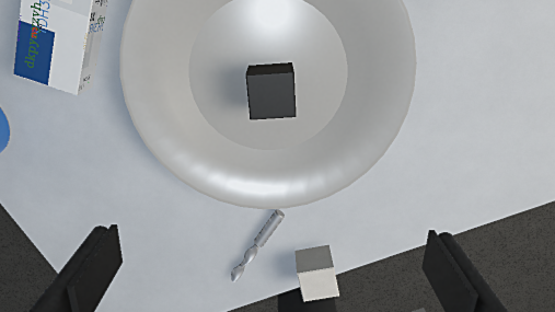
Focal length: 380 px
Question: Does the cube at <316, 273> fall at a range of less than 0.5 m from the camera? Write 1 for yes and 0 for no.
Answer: 1

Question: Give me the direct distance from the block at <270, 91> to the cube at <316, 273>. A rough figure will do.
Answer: 0.17 m

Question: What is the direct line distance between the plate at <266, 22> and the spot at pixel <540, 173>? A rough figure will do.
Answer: 0.28 m

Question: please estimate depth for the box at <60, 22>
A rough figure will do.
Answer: 0.26 m

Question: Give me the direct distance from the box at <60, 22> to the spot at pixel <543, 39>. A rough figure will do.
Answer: 0.36 m

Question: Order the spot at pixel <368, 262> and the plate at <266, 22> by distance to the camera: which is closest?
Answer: the plate at <266, 22>

